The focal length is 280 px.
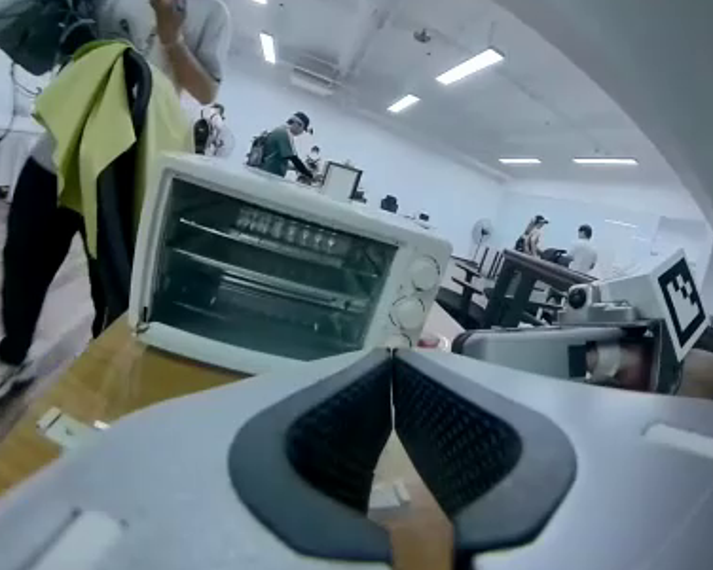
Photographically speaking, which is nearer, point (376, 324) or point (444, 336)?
point (376, 324)

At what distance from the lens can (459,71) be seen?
255.5cm

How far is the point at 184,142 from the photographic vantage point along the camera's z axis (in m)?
0.64

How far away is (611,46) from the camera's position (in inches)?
31.44

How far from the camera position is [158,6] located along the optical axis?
43.5cm

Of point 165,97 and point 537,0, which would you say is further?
point 537,0

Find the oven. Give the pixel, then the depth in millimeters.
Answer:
(281,273), 434 millimeters

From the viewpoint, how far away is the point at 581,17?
0.72m

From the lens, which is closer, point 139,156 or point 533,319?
point 139,156

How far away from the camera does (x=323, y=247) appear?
0.41 meters

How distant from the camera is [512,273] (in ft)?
4.09

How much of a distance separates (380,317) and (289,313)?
0.14m

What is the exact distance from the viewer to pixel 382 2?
7.496 feet

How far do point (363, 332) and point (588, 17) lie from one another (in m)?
1.74

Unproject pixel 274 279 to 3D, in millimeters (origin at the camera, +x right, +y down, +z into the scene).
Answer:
(-125, -6, 436)

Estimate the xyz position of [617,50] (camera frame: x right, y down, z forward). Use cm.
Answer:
(139.3, -117.1, 81.0)

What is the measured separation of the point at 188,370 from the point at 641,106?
250.8cm

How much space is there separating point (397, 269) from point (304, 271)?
0.14m
